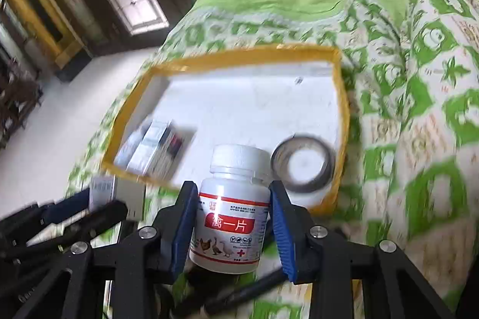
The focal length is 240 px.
Which is closer: the yellow-rimmed white tray at 343,113, the upright white pill bottle at 232,212?
Answer: upright white pill bottle
I'd like to know the width of the upright white pill bottle at 232,212. Give it in cm.
Answer: 3.4
Nearer to camera: the tape roll at 303,165, or the small box at 117,193?
Answer: small box
Give me the range from the camera to the green patterned quilt at 425,106. Give it in cm.
Answer: 12.2
